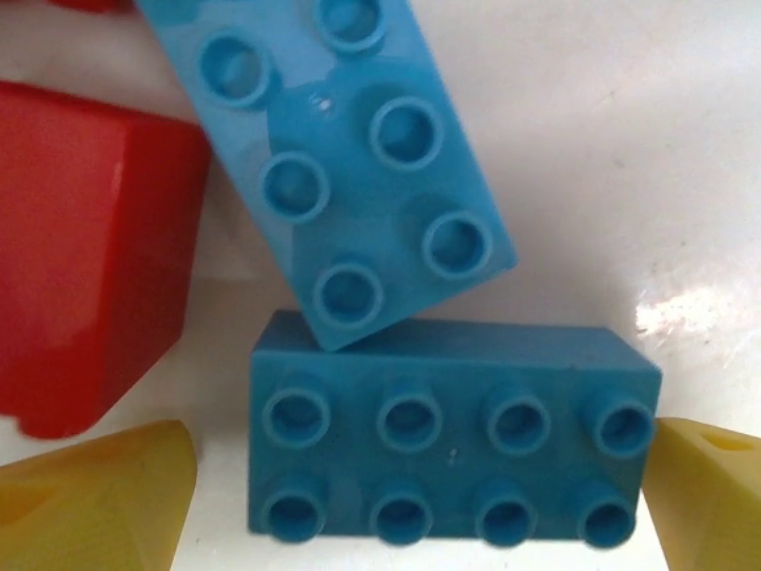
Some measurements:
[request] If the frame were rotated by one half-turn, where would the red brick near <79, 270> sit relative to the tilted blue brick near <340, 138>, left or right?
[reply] Right.
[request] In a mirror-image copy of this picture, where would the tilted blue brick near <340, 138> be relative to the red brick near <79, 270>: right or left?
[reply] Left.
